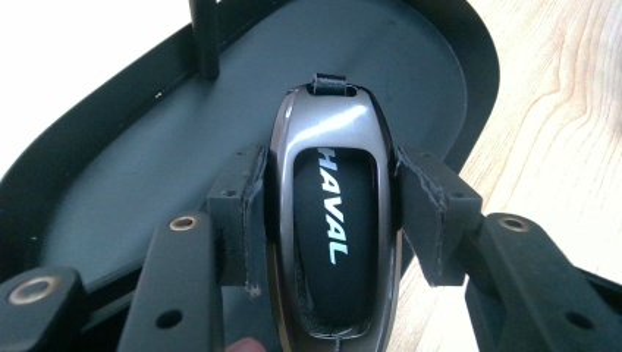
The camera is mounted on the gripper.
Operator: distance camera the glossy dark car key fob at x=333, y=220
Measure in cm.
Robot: around 8.9 cm
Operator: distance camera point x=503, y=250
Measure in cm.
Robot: around 6.2 cm
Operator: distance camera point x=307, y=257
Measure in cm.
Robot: around 8.8 cm
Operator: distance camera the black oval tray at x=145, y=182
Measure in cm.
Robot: around 15.6 cm
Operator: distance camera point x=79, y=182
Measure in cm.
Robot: around 15.0 cm
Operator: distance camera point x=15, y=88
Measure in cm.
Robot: around 16.0 cm
